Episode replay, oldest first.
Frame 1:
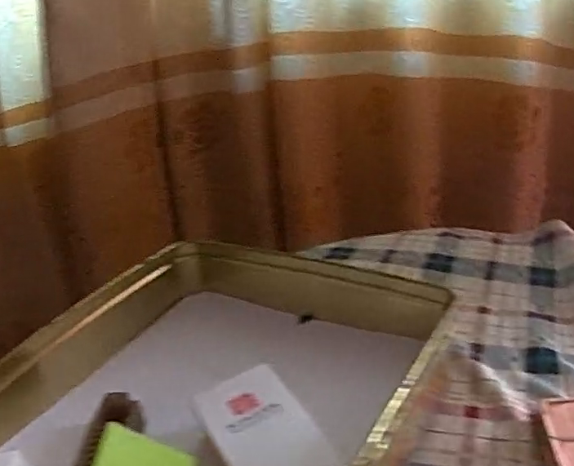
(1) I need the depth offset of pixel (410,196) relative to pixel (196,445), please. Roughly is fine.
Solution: Pixel (410,196) sits 44 cm further back.
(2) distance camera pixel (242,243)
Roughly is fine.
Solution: Roughly 76 cm from the viewpoint.
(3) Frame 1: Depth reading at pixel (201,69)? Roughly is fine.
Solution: The camera is 70 cm from pixel (201,69).
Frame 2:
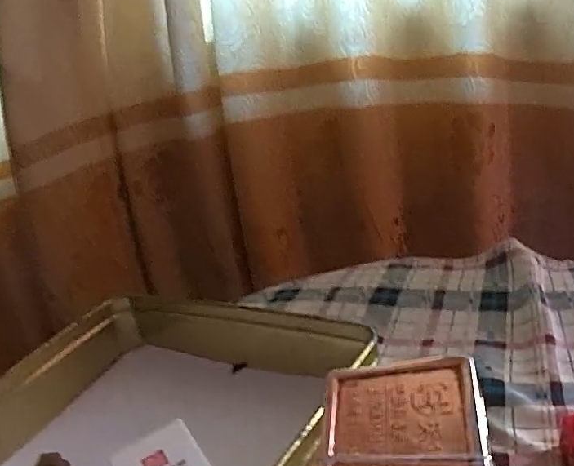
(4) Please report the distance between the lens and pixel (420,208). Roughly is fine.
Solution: I'd estimate 66 cm.
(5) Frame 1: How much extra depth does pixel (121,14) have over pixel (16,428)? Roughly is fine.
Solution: Approximately 40 cm.
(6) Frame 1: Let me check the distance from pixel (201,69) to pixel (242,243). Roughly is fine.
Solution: Approximately 27 cm.
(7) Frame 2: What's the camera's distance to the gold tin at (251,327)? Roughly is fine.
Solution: The camera is 28 cm from the gold tin at (251,327).
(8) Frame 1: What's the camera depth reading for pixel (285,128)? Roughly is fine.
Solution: Somewhere near 67 cm.
